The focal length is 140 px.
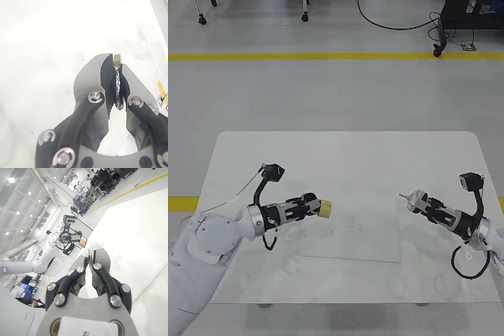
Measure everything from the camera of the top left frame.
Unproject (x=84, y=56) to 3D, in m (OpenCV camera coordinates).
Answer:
(0.002, -0.059, 0.313)

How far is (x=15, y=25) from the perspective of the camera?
0.24 metres

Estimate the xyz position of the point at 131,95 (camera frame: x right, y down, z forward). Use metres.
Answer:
(0.033, 0.008, 0.095)

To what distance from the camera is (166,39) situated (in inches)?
81.75

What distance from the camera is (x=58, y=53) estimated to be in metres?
0.28

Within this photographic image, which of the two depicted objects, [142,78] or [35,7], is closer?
[35,7]

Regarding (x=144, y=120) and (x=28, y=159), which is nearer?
(x=144, y=120)

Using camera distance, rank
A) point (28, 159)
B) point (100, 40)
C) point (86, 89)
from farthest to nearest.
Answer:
point (100, 40), point (28, 159), point (86, 89)

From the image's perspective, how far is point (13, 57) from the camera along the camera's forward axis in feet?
0.78

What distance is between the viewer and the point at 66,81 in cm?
28.3

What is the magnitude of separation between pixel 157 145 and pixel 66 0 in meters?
0.33

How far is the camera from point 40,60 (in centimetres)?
26.0

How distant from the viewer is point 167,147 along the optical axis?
6.2 centimetres

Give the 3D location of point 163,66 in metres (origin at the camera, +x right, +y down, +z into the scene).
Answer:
(0.336, -0.071, 0.551)

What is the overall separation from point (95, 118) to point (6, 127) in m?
0.18

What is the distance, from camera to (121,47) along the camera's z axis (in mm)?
392

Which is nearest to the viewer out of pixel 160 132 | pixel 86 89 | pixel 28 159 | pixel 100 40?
pixel 160 132

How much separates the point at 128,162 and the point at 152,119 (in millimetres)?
30

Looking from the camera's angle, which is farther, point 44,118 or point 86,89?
point 44,118

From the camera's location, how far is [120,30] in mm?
396

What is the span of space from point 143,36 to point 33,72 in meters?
0.40

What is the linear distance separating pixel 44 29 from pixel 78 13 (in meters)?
0.09

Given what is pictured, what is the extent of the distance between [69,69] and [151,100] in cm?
21.5
